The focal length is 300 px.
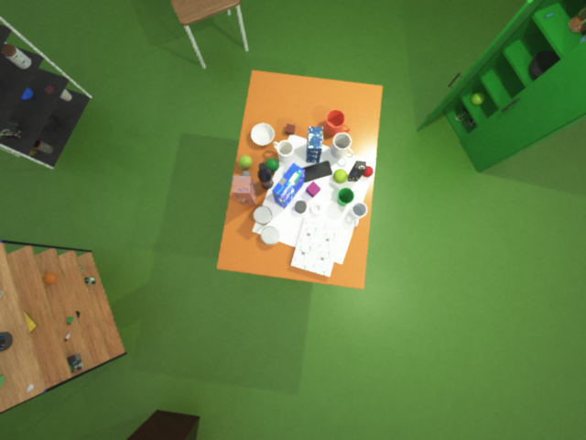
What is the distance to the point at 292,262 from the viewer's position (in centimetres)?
134.5

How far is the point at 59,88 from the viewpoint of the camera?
219.3 centimetres

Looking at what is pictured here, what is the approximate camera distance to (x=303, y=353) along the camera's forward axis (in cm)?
209.2

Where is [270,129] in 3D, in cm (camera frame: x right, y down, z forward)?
(-10.8, -43.6, 146.5)

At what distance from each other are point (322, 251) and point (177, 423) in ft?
4.99

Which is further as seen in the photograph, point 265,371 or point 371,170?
point 265,371

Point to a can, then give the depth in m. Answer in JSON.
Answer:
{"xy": [263, 215], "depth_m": 1.373}

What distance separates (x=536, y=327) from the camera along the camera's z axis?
2.12 metres

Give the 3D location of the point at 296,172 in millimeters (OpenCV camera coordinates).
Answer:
(13, -191, 1228)

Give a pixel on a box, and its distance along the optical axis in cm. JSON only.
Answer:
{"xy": [314, 144], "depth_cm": 129.1}

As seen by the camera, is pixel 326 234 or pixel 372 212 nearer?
pixel 326 234

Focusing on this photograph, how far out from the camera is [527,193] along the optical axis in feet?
7.50

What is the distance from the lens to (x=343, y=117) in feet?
4.68

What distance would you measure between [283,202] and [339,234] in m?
0.30

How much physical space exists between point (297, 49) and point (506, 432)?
317.7cm

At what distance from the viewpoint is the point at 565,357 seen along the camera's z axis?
6.836 feet

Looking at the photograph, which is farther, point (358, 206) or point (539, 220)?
point (539, 220)

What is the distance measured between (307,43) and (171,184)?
5.253 ft

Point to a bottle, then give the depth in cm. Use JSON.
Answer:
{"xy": [265, 176], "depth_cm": 127.2}

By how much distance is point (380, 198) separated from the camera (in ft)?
7.49

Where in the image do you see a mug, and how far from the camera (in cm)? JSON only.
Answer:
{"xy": [335, 120], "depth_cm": 149.1}
